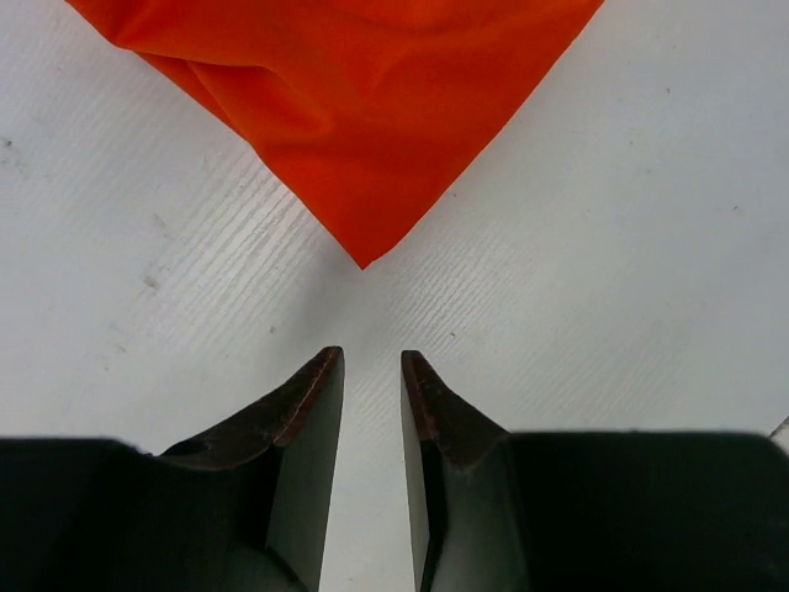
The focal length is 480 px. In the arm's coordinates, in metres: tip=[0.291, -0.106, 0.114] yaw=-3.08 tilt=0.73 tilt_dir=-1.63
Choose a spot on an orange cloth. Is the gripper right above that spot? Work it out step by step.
Orange cloth: pixel (367, 101)
Spot straight below the gripper: (358, 307)
Offset right in the picture ≈ 0.003 m
Offset up in the picture ≈ 0.092 m
Picture right, in the arm's axes = (cos(yaw), sin(yaw)) = (cos(-3.08), sin(-3.08)) = (-0.998, -0.062)
Picture up, in the arm's axes = (-sin(yaw), cos(yaw)) = (0.062, -0.998)
Move = offset right × picture right + offset up × picture up = 0.003 × (-0.998, -0.062) + 0.092 × (0.062, -0.998) = (0.003, -0.092) m
New position = tip + move = (0.291, -0.106) + (0.003, -0.092) = (0.294, -0.198) m
Distance to move = √(0.003² + (-0.092)²) = 0.092 m
Lined up (within 0.02 m)? 0.092 ≥ 0.02, so no
